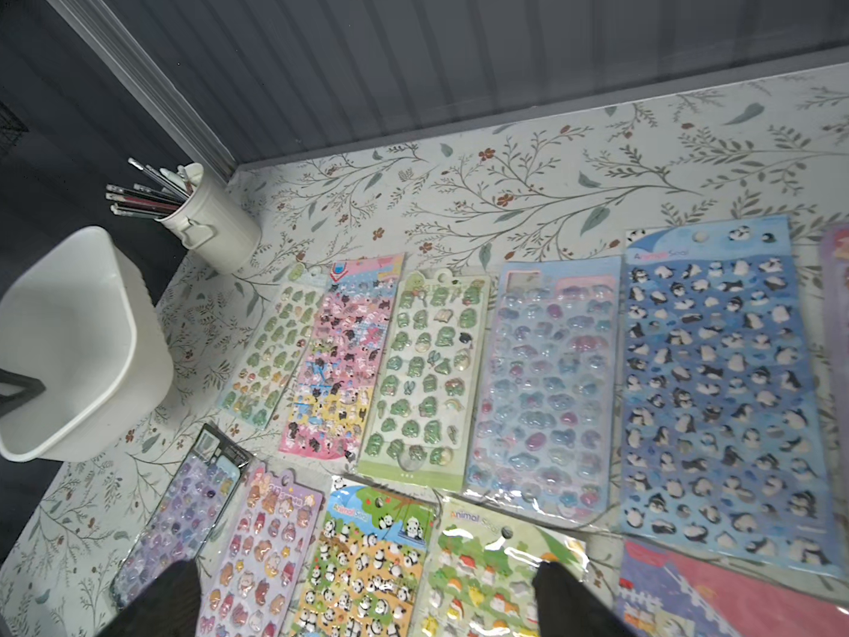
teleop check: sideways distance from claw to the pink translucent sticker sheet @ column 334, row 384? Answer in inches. left by 1.6 inches
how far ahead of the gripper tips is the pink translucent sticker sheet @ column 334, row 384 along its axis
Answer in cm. 29.4 centimetres
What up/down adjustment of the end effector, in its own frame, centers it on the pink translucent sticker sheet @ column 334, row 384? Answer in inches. down by 4.8 inches
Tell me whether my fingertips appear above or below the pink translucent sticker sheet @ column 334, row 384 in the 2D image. below
